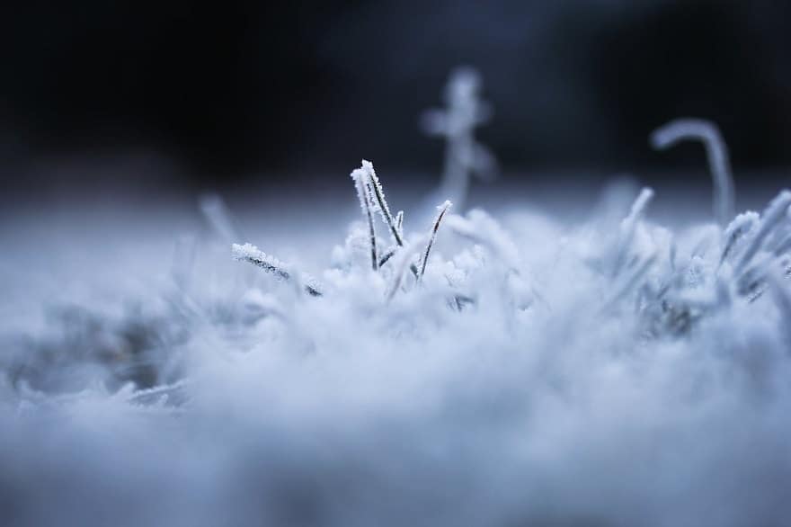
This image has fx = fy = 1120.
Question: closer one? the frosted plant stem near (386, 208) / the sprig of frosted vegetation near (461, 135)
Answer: frosted plant stem

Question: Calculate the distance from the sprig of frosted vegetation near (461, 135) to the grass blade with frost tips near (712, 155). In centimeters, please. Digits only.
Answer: 10.0

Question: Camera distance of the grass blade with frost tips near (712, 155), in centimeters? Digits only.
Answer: 28.2

